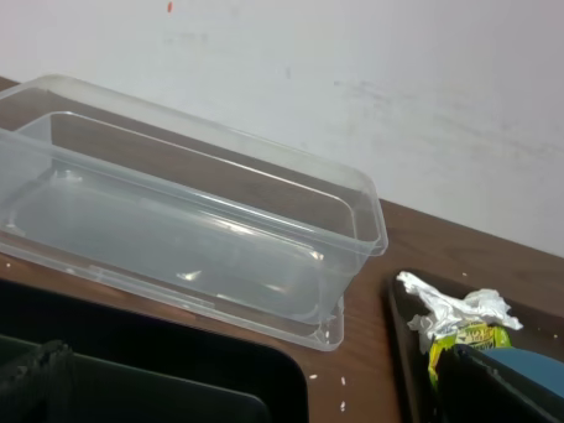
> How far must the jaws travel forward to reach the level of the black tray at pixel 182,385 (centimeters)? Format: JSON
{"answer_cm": 12.0}
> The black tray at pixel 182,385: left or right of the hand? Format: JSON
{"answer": "left"}
